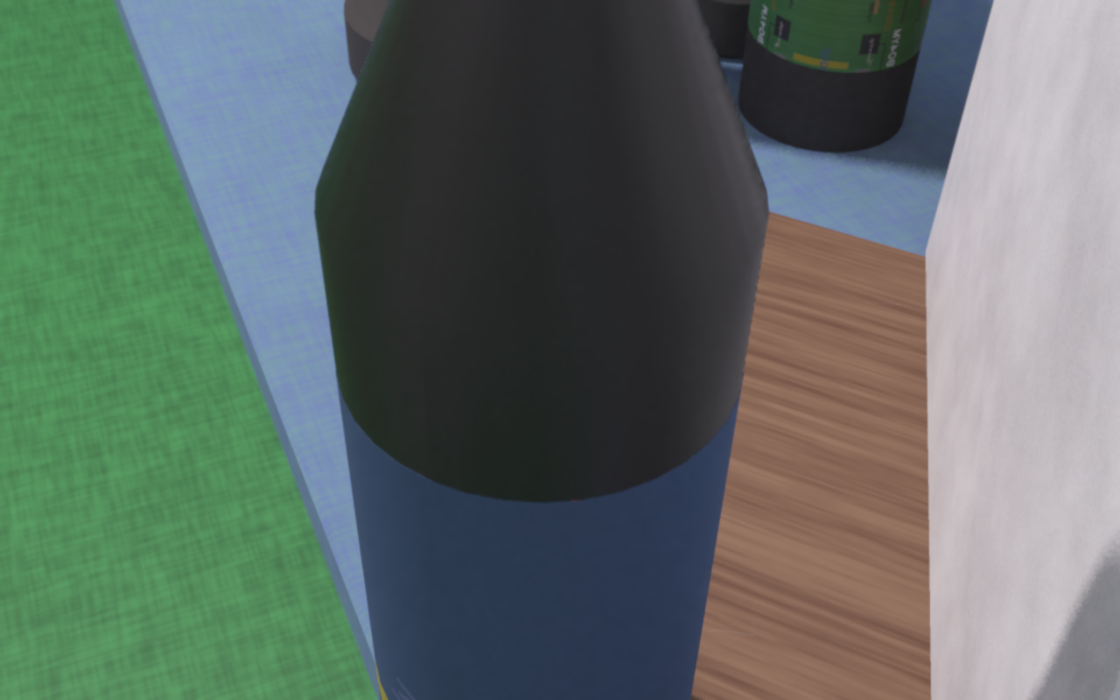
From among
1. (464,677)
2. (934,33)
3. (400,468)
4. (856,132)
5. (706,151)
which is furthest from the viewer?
(934,33)

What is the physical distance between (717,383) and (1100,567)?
0.252ft

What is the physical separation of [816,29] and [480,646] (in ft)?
1.178

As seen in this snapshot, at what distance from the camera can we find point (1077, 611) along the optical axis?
0.233m

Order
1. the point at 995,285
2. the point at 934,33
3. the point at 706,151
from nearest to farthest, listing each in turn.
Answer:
the point at 706,151, the point at 995,285, the point at 934,33

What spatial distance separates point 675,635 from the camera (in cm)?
25.8

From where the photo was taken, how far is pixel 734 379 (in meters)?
0.220

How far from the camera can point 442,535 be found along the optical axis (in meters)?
0.223

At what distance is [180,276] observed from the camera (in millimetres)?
1601

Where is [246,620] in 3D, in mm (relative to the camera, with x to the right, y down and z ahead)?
(-301, 260, 1224)

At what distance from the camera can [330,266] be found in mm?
203

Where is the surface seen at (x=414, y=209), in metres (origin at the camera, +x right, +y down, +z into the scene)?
(-0.021, -0.020, 0.185)

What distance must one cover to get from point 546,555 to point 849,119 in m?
0.377

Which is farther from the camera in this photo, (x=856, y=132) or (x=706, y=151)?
(x=856, y=132)

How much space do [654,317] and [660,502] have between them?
4.4 cm

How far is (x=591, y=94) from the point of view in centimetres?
17.6

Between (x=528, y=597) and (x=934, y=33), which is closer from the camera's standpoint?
(x=528, y=597)

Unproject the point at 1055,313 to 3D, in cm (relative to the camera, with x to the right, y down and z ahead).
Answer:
(11.0, -0.8, 28.3)

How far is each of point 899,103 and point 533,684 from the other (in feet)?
1.269

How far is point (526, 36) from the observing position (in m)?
0.172

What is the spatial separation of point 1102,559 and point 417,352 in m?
0.126

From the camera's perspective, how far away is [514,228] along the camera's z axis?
181mm
